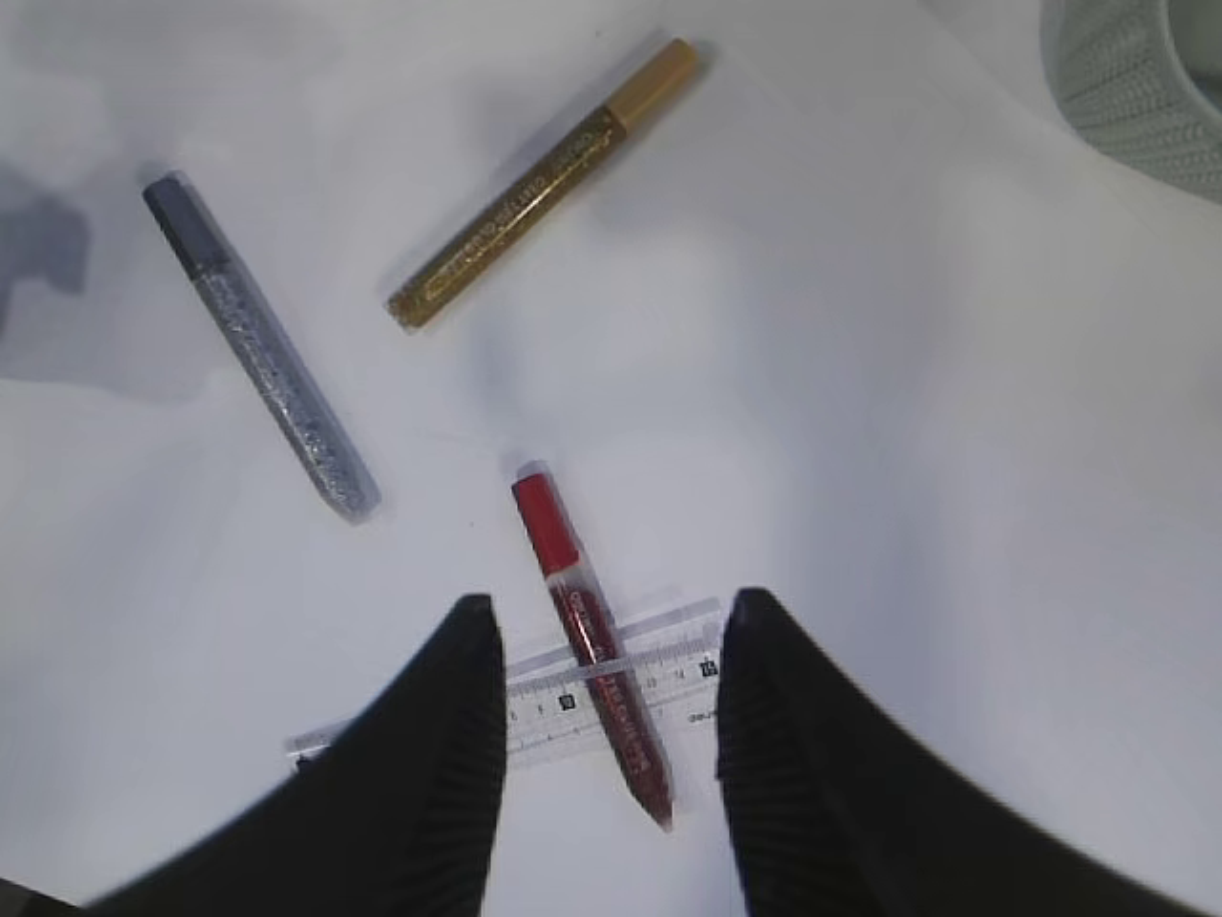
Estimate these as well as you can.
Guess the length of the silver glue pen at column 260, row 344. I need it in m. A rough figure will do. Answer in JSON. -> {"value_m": 0.13}
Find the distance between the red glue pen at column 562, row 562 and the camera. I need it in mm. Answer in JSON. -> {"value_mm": 318}
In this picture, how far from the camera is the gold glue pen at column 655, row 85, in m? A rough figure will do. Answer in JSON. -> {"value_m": 0.30}
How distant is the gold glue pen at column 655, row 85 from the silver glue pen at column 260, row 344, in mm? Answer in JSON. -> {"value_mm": 157}
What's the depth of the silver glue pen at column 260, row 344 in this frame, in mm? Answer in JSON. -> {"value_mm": 316}
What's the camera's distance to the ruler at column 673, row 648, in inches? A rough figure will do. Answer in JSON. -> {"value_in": 12}
